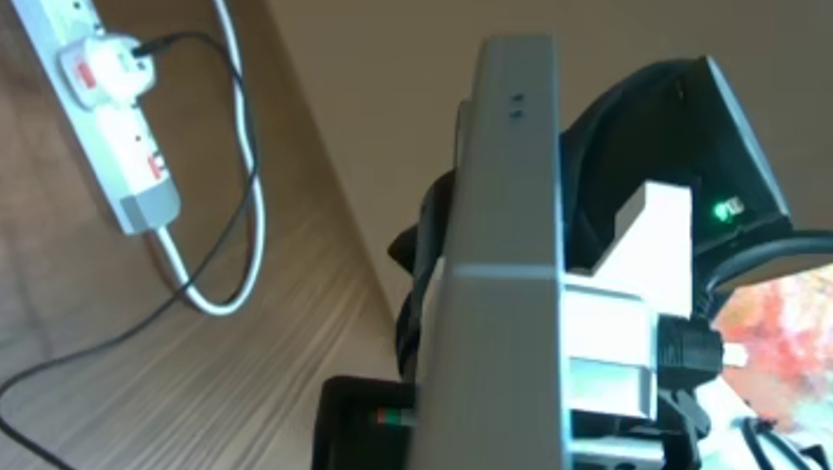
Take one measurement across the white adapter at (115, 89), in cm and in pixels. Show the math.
Real size ≈ 7.0 cm
Edges: (67, 113), (153, 71)
Size in pixels = √((153 - 67)² + (113 - 71)²) = 96 px
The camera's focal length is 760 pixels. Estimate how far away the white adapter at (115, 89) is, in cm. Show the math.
Distance = focal length · real size / size in pixels = 760 · 7.0 / 96 = 55.4 cm
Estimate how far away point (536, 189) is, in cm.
10.5
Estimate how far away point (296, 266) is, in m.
0.849
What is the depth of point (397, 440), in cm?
18.4
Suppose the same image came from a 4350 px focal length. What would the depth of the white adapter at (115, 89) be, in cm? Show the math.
Distance = focal length · real size / size in pixels = 4350 · 7.0 / 96 = 317.2 cm
